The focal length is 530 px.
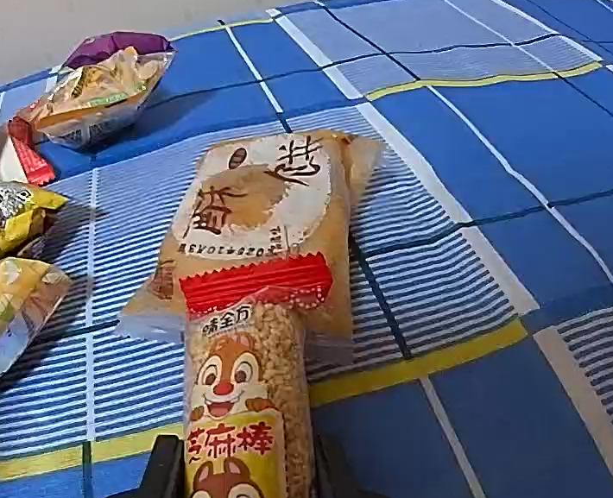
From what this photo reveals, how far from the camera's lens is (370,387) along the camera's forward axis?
144 millimetres

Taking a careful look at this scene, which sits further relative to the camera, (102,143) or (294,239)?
(102,143)

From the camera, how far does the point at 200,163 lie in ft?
0.63

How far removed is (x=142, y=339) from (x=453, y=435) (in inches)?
3.90

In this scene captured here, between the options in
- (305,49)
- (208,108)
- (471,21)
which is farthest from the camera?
(471,21)

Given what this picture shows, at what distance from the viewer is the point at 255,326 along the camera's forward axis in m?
0.13

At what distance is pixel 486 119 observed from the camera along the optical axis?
247 millimetres

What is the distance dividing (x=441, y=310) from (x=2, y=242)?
0.15 meters

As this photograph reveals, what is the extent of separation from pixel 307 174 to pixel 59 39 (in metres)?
0.34

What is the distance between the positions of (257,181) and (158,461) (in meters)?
0.10

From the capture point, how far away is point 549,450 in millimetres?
124

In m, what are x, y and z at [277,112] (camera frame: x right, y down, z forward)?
(-0.014, -0.070, 0.265)

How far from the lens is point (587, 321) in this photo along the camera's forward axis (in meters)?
0.15

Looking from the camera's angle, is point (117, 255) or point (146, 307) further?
point (117, 255)

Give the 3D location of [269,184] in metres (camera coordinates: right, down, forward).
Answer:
(-0.012, -0.022, 0.176)

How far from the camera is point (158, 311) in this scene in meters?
0.16

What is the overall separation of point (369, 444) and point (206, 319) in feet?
0.17

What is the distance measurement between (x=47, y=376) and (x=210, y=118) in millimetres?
161

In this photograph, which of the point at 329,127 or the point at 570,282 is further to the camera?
the point at 329,127

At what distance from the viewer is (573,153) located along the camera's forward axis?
223 millimetres

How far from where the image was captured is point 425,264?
0.18 m

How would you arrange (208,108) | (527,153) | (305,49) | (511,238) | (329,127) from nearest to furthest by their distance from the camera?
1. (511,238)
2. (527,153)
3. (329,127)
4. (208,108)
5. (305,49)

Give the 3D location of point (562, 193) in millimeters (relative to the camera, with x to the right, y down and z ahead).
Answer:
(106, -25, 202)
